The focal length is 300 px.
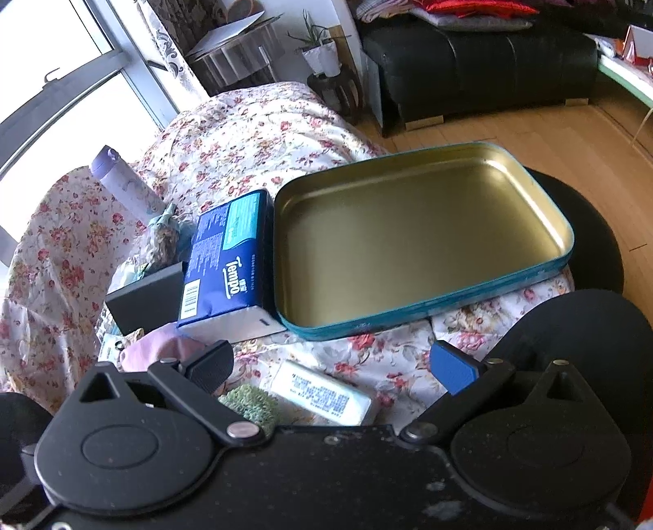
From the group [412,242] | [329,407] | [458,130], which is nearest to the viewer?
[329,407]

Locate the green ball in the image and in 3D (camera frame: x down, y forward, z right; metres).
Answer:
(254,404), at (0.104, 0.211, -0.061)

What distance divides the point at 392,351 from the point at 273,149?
1.310ft

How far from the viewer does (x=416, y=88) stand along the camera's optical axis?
2.886 feet

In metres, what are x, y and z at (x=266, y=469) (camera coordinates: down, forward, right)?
(0.036, 0.045, -0.012)

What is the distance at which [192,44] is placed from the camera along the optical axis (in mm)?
821

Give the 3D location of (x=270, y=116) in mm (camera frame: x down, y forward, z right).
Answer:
(-296, 530, -123)

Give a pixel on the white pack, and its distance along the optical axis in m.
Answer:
(323, 394), 0.194 m

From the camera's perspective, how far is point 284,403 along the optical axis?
24.5cm

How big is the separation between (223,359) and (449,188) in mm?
318

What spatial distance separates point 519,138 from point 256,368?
3.595ft

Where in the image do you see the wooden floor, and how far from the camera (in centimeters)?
[551, 135], 82.9 centimeters

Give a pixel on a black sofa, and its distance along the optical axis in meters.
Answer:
[478, 70], 0.799 meters

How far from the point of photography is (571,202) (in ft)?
1.193

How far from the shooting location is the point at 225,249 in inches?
11.23

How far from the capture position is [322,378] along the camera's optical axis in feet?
0.657

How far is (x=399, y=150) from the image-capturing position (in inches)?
39.90

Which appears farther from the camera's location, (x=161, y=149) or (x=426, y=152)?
(x=161, y=149)

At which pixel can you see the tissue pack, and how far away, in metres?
[229, 261], 0.274 metres

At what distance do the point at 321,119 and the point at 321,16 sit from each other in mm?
859

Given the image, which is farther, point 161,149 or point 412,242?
point 161,149

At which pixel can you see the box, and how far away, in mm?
[147,298], 312 mm

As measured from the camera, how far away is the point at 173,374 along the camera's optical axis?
0.074m
